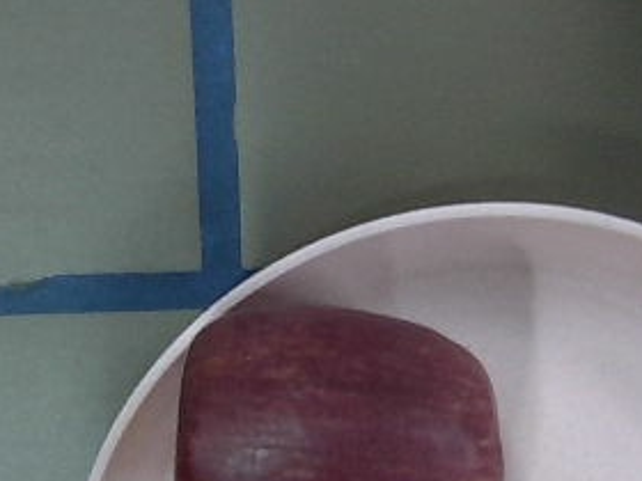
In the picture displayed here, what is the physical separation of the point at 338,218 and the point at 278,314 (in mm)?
49

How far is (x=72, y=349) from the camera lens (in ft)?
0.86

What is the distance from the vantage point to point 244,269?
0.856ft

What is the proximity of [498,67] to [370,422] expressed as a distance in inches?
4.05

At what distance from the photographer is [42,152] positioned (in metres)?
0.26

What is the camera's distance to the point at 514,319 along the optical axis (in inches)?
10.06

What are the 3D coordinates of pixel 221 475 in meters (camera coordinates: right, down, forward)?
(-0.018, 0.041, 0.186)

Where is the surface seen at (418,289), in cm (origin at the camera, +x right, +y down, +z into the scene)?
(2.3, 1.2, 25.1)

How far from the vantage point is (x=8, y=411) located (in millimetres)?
265

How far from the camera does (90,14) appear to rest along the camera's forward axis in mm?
253

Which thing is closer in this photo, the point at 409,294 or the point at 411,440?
the point at 411,440

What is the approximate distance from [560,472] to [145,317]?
0.11 metres

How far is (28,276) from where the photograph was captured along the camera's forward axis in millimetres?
261

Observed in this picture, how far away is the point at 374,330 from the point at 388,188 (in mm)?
57

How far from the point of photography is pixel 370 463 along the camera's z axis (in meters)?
0.19

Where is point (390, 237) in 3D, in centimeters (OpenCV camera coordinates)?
(1.5, -0.1, 23.5)

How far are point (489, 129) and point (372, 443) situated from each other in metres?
0.10

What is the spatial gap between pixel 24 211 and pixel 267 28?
73 millimetres

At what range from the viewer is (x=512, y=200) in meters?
0.26

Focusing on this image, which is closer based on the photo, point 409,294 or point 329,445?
point 329,445
